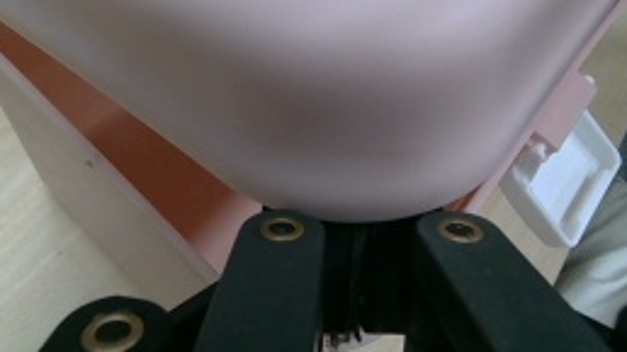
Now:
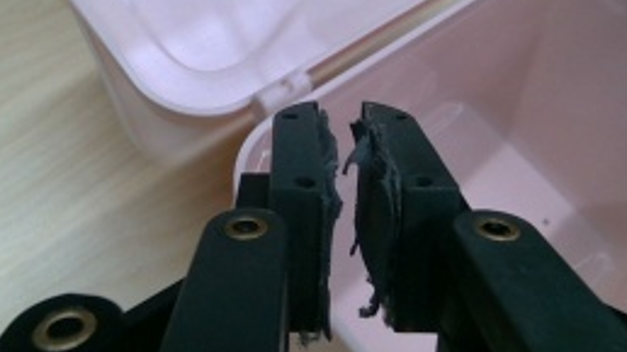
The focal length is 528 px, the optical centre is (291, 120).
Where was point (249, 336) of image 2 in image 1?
on the gripper
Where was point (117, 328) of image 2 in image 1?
on the gripper
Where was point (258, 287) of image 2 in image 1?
on the gripper
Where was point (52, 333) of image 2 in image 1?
on the gripper
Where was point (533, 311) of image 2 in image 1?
on the gripper
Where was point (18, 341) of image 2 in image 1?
on the gripper
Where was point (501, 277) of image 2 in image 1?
on the gripper
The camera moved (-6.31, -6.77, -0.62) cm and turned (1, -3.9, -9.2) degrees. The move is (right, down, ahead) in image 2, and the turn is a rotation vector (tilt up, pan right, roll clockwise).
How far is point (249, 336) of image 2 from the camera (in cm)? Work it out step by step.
Match in image 1: it moves with the camera, so can't triangulate
Depth ~ 5.5 cm
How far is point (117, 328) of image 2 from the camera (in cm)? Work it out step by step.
Match in image 1: it moves with the camera, so can't triangulate
Depth ~ 5.9 cm
